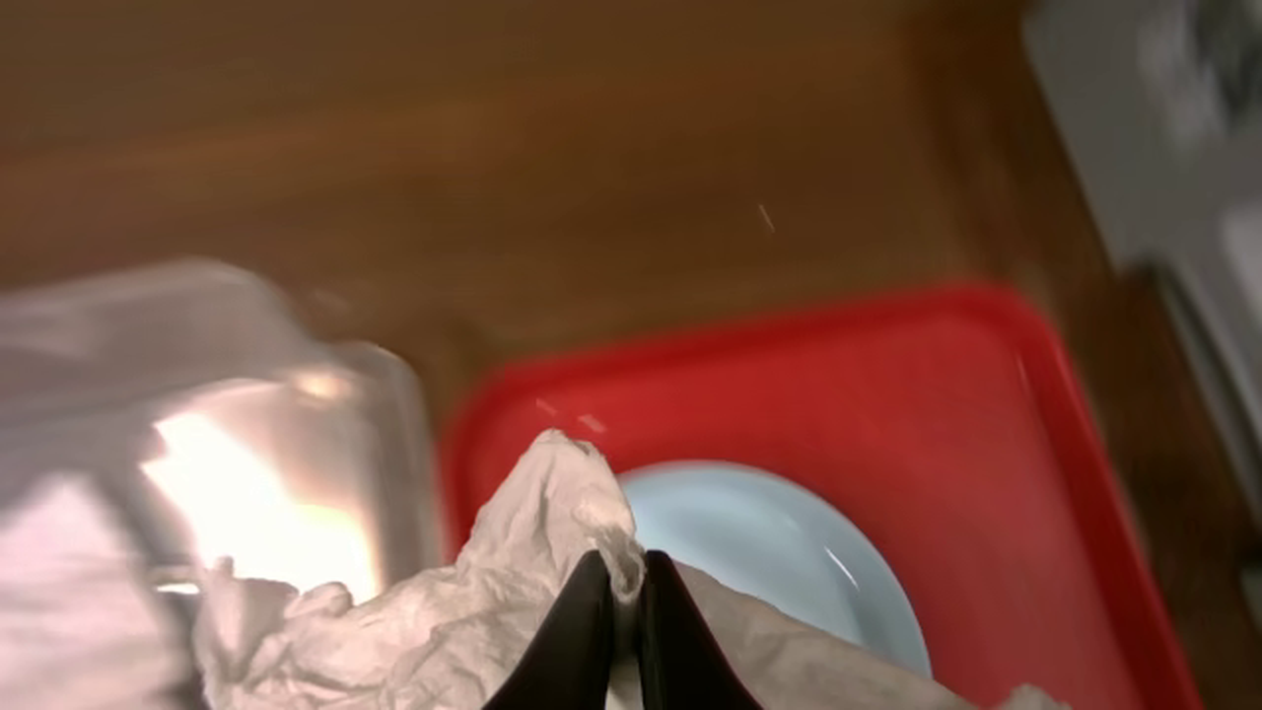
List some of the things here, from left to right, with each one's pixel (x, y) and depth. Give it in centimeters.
- clear plastic container: [190, 393]; 28.8 cm
- light blue plate: [762, 535]; 27.6 cm
- red tray: [953, 428]; 29.5 cm
- gray metal object: [1168, 166]; 28.6 cm

